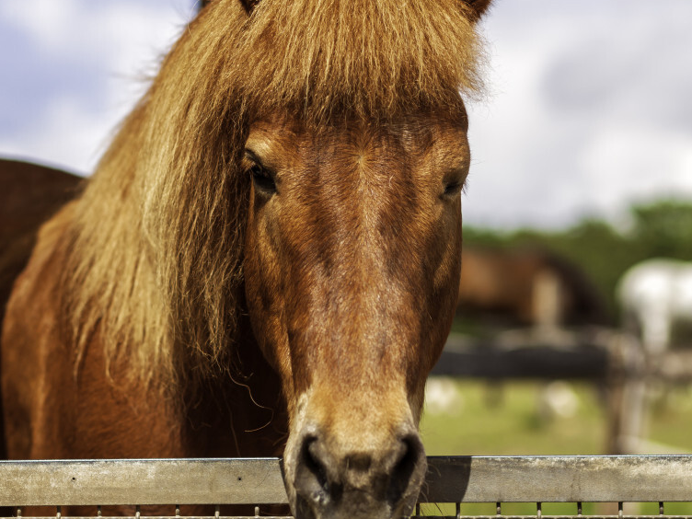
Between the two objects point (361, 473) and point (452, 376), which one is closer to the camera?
point (361, 473)

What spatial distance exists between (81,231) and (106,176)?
15 centimetres

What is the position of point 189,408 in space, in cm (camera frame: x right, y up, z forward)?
(-34, -32, 207)

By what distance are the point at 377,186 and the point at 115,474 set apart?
631 mm

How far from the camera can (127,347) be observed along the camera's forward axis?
2.15 meters

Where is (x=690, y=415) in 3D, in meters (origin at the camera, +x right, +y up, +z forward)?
(5.68, -2.57, 15.29)

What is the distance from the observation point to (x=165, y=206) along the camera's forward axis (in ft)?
6.48

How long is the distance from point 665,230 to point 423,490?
3820cm

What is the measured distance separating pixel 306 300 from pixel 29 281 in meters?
1.36

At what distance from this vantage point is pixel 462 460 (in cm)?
151

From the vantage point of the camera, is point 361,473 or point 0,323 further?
point 0,323

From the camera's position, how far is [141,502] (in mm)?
1513

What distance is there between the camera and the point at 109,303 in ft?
7.27

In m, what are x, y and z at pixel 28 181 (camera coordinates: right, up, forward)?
(-1.16, 0.29, 3.48)

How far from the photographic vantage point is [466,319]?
78.2 feet

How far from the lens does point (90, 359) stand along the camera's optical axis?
7.27 ft

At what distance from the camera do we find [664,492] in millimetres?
1459

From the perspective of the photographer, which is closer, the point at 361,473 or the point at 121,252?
the point at 361,473

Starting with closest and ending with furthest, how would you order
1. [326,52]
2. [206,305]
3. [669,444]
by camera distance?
1. [326,52]
2. [206,305]
3. [669,444]

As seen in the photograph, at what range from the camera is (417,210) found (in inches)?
64.6

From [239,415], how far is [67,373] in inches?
18.5

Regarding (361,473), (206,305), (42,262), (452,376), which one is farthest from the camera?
(452,376)

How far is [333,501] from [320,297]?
13.3 inches
